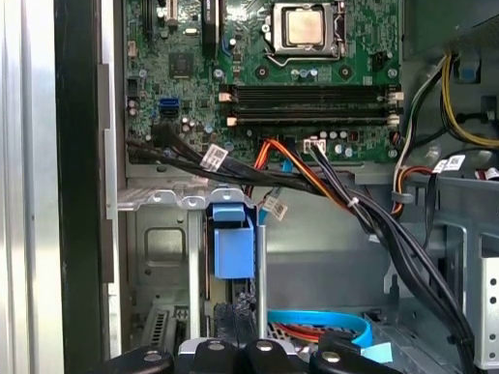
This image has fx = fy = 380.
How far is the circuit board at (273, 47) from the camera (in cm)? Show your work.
True size: about 24.3 cm
Endpoints: (127, 47), (398, 47)
Apparent size = 398 - 127 = 271 px
Distance = focal length * true size / apparent size = 380 * 24.3 / 271 = 34.1 cm
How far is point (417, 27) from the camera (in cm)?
33.1
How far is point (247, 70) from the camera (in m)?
0.34
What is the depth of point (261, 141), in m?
0.32
